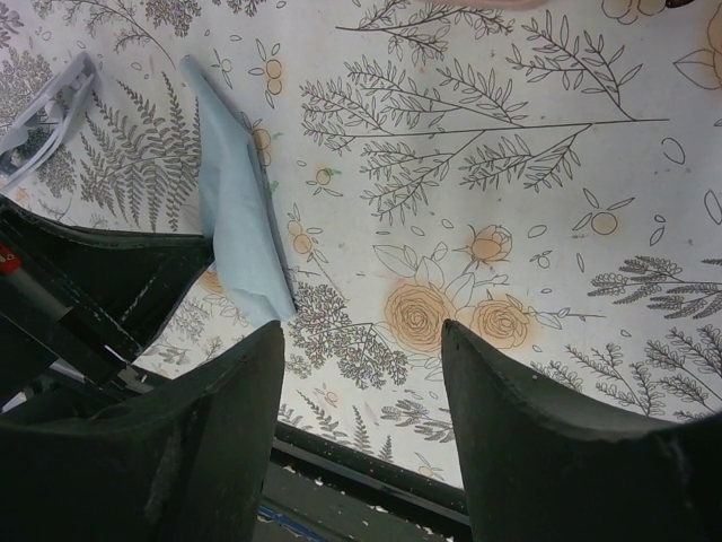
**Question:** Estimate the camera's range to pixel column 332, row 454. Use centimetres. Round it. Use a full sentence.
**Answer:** From the lens, pixel column 332, row 454 is about 31cm away.

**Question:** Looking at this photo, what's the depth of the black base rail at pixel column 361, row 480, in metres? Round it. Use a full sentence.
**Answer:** In this image, the depth of the black base rail at pixel column 361, row 480 is roughly 0.31m.

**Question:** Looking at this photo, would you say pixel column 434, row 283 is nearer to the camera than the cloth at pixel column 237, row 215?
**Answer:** yes

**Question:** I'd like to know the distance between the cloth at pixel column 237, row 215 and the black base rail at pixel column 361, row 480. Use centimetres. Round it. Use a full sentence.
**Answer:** A straight line from the cloth at pixel column 237, row 215 to the black base rail at pixel column 361, row 480 would be 20cm long.

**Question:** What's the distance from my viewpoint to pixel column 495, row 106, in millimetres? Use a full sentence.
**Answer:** Along the camera's viewing axis, pixel column 495, row 106 is 178mm out.

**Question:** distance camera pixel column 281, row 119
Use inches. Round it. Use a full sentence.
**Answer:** The distance between the lens and pixel column 281, row 119 is 9in.

